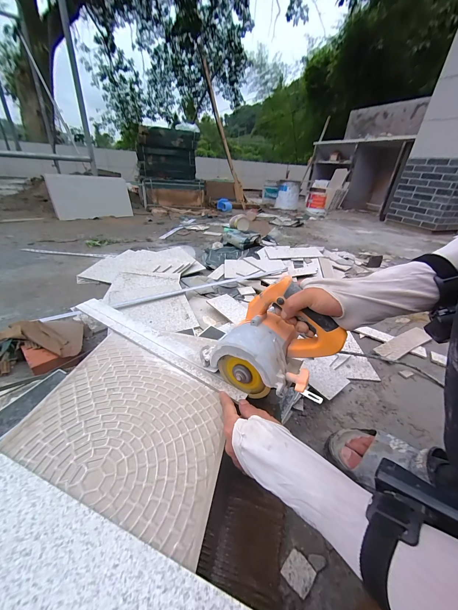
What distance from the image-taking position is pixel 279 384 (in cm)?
36.2

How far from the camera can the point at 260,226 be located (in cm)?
258.0

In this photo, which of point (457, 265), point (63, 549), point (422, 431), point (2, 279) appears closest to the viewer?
point (63, 549)

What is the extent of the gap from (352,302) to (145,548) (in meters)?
0.37

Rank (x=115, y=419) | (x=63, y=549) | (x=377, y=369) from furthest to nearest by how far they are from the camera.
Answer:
1. (x=377, y=369)
2. (x=115, y=419)
3. (x=63, y=549)

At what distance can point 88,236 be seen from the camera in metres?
1.57

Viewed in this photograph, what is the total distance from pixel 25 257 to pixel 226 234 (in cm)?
109.3

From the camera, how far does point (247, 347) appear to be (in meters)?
0.37

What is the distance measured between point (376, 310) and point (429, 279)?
0.07 m

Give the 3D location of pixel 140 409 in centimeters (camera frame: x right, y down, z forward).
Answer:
(-14.4, 17.0, 39.3)

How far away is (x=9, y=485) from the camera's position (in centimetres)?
28.8

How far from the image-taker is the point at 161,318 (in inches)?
30.35

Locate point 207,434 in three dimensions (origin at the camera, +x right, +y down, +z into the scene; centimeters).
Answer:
(-3.2, 19.5, 36.4)

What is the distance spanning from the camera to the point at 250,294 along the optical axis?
3.374 ft

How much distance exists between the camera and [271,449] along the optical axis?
0.940 ft

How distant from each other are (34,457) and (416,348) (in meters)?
0.99

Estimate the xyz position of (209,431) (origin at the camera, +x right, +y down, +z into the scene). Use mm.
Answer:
(-29, 192, 368)

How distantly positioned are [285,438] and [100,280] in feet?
3.27

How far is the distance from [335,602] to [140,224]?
217.5cm

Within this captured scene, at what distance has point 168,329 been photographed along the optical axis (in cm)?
72.3

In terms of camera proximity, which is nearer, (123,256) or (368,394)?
(368,394)

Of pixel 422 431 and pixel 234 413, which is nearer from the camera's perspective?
pixel 234 413
